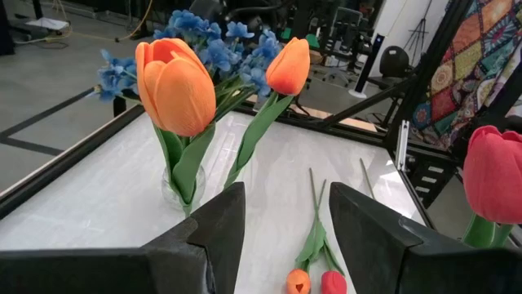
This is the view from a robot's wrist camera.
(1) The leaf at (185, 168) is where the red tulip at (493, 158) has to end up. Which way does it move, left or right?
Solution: left
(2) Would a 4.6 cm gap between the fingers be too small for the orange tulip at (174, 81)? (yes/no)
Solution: no
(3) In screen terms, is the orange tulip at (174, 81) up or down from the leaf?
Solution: up
